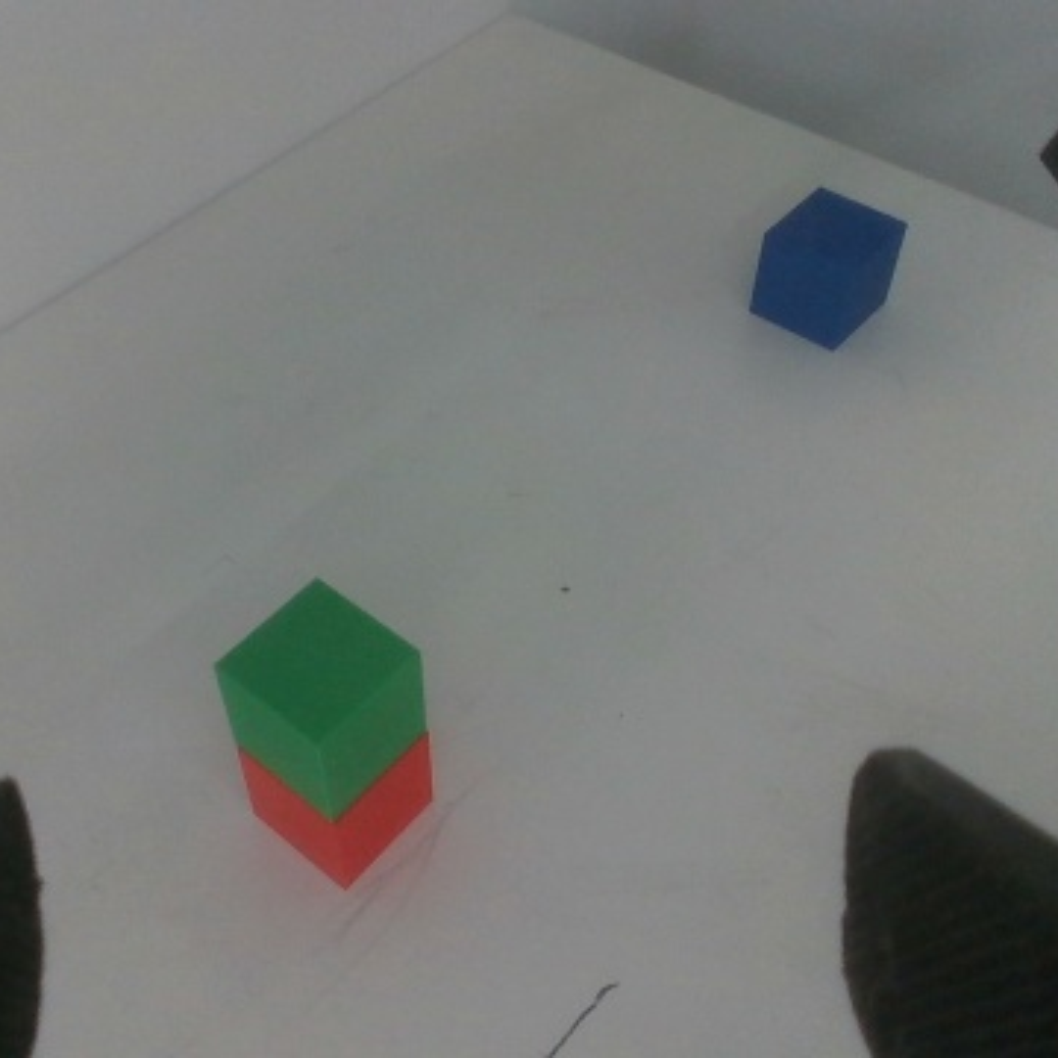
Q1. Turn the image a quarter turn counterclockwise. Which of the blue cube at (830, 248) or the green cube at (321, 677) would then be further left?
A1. The blue cube.

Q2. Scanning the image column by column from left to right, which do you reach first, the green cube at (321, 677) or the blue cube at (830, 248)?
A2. The green cube.

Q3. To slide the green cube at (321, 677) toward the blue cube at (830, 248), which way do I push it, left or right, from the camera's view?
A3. Right.

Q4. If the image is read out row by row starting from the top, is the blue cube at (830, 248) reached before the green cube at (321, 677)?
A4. Yes.

